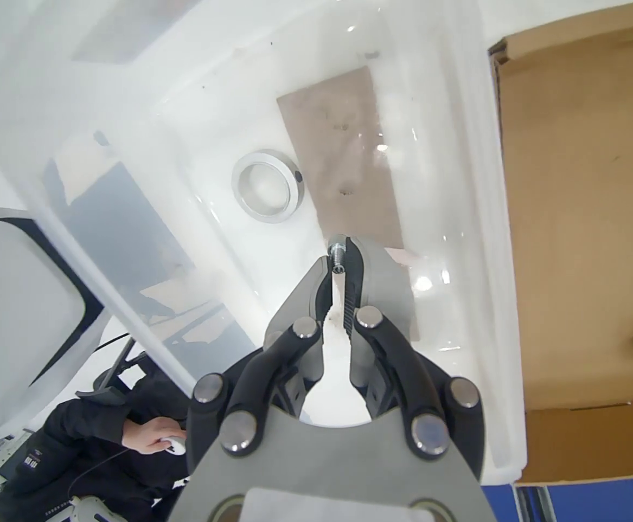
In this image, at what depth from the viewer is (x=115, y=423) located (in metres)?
0.71

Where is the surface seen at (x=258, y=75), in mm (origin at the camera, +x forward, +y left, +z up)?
(159, 35, 117)

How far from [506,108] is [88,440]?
1.16 meters

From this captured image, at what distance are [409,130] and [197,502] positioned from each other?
0.18m

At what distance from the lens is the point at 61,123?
12.9cm

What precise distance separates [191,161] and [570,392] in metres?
0.39

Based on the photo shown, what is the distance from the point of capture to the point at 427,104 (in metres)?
0.14

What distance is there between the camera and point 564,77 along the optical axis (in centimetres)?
11.5

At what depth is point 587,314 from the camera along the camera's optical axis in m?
0.18

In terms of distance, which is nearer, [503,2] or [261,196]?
[503,2]

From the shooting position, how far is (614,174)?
0.429 feet

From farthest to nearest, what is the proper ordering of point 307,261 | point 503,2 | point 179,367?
1. point 307,261
2. point 179,367
3. point 503,2

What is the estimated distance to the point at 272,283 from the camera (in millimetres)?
245

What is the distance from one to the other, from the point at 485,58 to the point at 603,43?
11.2cm

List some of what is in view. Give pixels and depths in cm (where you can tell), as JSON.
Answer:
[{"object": "clear tray", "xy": [453, 144]}, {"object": "small bolt", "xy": [338, 250], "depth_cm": 12.6}, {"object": "metal ring", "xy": [268, 184]}]

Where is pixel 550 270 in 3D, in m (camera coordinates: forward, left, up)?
(0.169, -0.163, -0.006)

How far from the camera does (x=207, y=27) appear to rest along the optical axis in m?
0.15

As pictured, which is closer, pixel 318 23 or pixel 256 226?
pixel 318 23
